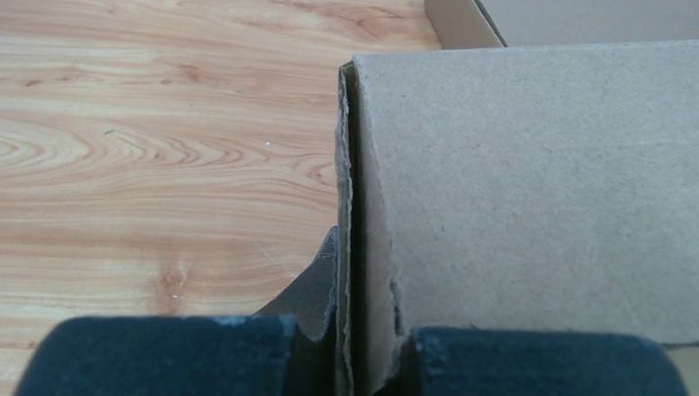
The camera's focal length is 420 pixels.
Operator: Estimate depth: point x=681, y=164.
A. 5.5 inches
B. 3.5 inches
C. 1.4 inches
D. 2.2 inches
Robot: B
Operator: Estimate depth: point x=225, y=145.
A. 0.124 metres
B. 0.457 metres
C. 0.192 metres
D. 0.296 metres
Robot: D
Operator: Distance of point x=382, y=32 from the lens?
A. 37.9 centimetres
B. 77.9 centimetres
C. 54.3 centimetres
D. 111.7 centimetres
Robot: A
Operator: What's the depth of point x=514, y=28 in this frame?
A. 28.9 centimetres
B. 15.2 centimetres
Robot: A
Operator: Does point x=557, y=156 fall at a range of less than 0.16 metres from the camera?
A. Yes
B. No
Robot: A
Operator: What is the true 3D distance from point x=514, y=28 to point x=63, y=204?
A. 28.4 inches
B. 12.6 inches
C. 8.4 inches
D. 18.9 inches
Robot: B
